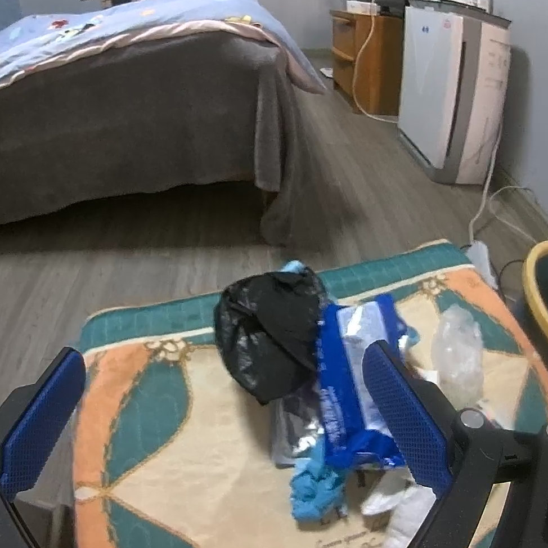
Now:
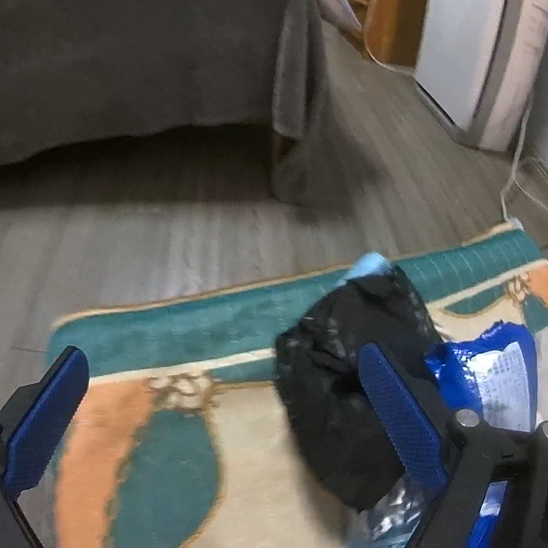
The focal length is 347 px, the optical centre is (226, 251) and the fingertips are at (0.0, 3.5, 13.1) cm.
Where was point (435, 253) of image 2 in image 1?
[357, 264]
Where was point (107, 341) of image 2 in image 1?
[121, 323]
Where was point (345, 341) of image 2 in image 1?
[251, 298]
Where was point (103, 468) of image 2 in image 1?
[111, 399]
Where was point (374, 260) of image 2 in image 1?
[293, 264]
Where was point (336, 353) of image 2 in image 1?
[244, 304]
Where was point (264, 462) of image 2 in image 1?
[218, 395]
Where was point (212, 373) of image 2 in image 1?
[187, 339]
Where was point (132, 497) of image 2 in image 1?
[129, 417]
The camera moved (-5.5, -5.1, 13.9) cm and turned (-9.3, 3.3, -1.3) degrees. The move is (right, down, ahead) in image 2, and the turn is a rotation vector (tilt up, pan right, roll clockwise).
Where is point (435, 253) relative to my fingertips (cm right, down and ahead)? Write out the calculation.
Same point in image 1: (357, 264)
Lens distortion: too large to triangulate
Depth ≈ 28.5 cm
Right of the camera ≈ 19.7 cm
Down from the camera ≈ 0.2 cm
From the fingertips = (right, down, depth) - fingertips = (19.7, 0.2, 28.5) - (0.0, 3.5, 13.1) = (19.7, -3.3, 15.4) cm
Is that point where the fingertips would close? no
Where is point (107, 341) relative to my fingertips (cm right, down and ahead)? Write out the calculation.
Same point in image 1: (121, 323)
Lens distortion: small
Without the rotation = (121, 323) rotated by (9.3, -3.3, 1.3) degrees = (100, 264)
Shift in y = 264 - 341 = -77 px
Pixels from centre = 264 - 251 = 13 px
Depth = (focal length · move down - pixels from centre · move ahead) / shift = (347 · (-5.1) - 13 · 13.9) / (-77) = (-1769.7 - 180.7) / (-77) = -1950.4 / (-77) = 25.3 cm
Right of the camera ≈ -9.2 cm
Down from the camera ≈ 7.0 cm
From the fingertips = (right, down, depth) - fingertips = (-9.2, 7.0, 25.3) - (0.0, 3.5, 13.1) = (-9.2, 3.5, 12.2) cm
Is that point where the fingertips would close? no
